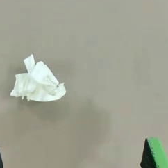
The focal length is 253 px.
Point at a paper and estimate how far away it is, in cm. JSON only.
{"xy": [37, 80], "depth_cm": 31.9}
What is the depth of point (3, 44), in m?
0.350
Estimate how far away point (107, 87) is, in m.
0.364
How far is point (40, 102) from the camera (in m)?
0.351
